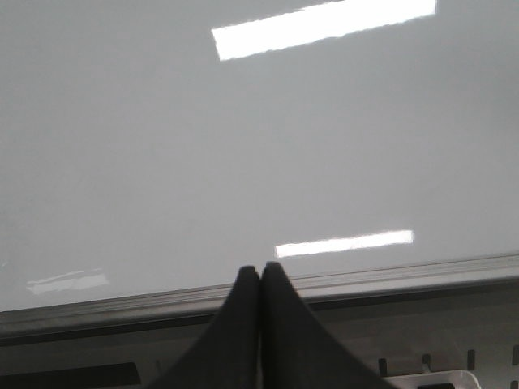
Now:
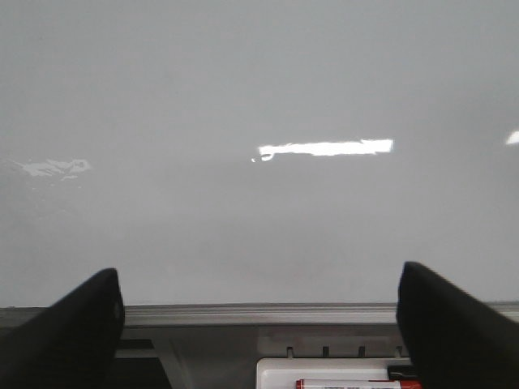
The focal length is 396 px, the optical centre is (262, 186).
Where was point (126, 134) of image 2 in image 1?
[112, 117]
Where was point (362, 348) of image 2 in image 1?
[383, 361]
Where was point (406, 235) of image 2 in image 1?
[401, 186]
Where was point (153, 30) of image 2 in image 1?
[138, 24]
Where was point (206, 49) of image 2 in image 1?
[185, 33]
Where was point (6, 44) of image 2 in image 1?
[8, 54]
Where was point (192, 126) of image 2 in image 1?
[174, 103]
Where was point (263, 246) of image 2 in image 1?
[251, 215]
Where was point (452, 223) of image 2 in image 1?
[448, 168]
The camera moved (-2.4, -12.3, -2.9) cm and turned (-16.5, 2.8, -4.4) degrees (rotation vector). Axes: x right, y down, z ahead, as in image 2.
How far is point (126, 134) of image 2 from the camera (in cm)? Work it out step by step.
Match in image 1: (112, 117)
Lens distortion: small
Without the rotation = (112, 117) rotated by (16.5, -2.8, 4.4) degrees = (83, -28)
Disparity in y = -28 - 134 = -162 px
Pixels from centre = -28 - 186 = -214 px
Depth = (focal length * move down - pixels from centre * move ahead) / disparity = (396 * (-12.3) - (-214) * (-2.9)) / (-162) = (-4870.8 - 620.6) / (-162) = -5491.4 / (-162) = 33.9 cm
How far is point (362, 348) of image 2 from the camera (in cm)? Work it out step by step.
Match in image 1: (383, 361)
Lens distortion: small
Without the rotation = (383, 361) rotated by (16.5, -2.8, 4.4) degrees = (345, 243)
Disparity in y = 243 - 348 = -105 px
Pixels from centre = 243 - 186 = 57 px
Depth = (focal length * move down - pixels from centre * move ahead) / disparity = (396 * (-12.3) - 57 * (-2.9)) / (-105) = (-4870.8 - (-165.3)) / (-105) = -4705.5 / (-105) = 44.8 cm
